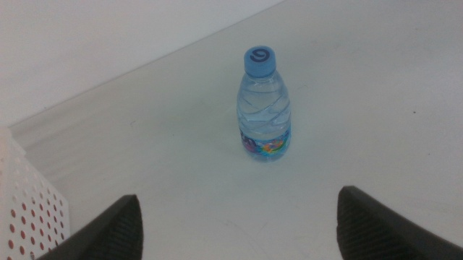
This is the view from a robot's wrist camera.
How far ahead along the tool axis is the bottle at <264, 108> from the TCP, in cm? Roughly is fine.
around 26 cm
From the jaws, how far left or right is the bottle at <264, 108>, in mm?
33 mm right
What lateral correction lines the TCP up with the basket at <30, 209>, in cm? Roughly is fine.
21 cm left
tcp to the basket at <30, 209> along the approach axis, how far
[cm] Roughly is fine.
around 19 cm
